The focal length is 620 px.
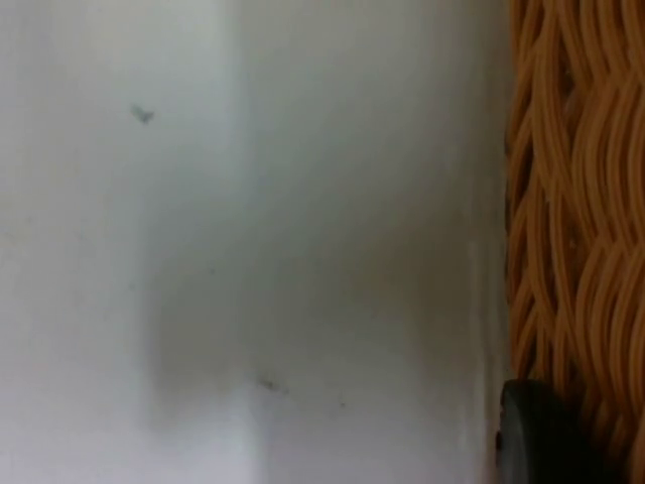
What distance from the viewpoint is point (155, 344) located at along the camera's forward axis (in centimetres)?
12.3

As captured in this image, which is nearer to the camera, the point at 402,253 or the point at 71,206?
the point at 71,206

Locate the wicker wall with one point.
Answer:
[573,222]

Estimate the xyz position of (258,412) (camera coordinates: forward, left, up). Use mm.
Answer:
(133, 15, -34)

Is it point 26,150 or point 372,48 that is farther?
point 372,48

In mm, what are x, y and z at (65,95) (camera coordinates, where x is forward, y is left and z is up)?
(112, 47, 28)

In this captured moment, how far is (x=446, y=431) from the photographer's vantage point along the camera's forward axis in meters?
0.15

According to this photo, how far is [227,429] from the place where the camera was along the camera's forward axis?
0.13 metres

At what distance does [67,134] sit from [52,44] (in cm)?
1.6

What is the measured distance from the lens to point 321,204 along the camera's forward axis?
0.435 feet

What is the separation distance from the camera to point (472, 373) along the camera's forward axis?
14.3cm

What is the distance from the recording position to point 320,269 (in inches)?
5.28

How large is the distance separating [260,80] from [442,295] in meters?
0.06

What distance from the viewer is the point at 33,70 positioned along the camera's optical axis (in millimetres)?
109

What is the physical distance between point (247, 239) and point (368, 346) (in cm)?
3.7

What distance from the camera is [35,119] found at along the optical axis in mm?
110

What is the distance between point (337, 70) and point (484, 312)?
0.06 m
